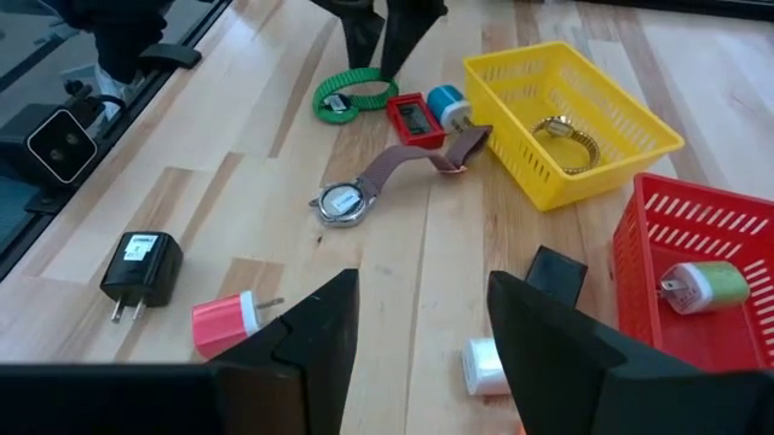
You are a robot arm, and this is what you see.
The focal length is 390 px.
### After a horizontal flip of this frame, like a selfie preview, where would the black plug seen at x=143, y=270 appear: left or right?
Right.

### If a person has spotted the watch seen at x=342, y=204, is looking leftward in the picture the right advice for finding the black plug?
Yes.

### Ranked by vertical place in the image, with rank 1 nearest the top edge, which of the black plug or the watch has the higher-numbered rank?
The black plug.

